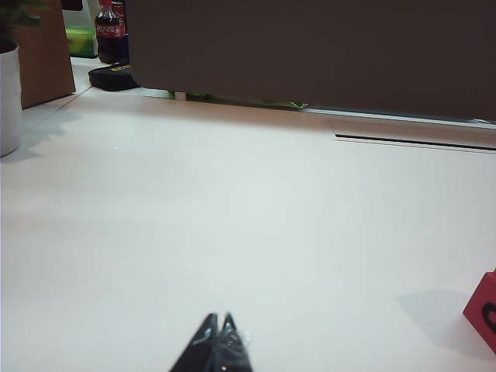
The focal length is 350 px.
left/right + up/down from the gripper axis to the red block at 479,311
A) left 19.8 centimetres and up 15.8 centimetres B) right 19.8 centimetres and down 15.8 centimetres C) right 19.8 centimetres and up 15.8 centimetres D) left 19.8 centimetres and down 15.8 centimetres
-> B
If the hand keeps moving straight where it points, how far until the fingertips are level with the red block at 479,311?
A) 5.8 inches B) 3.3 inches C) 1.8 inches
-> A
